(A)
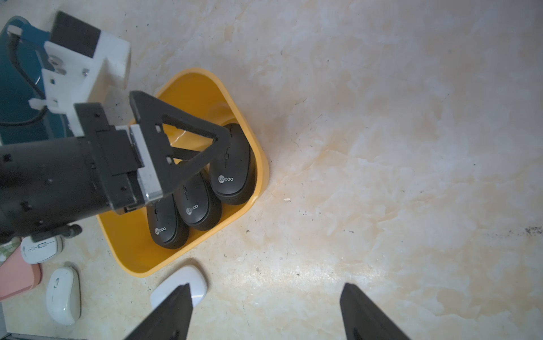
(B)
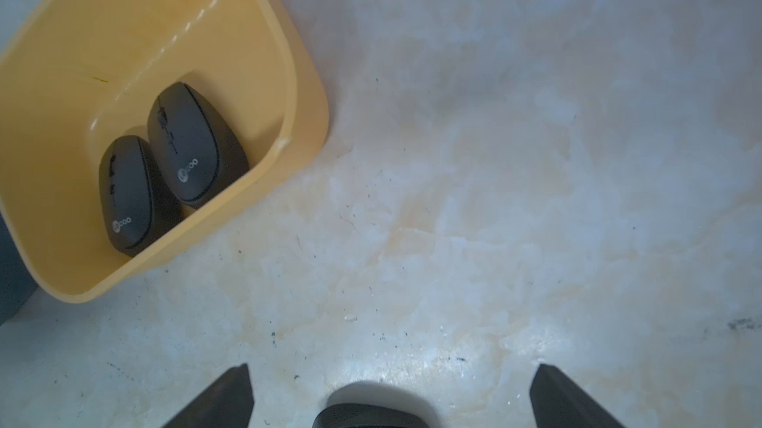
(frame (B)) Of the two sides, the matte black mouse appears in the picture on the left.
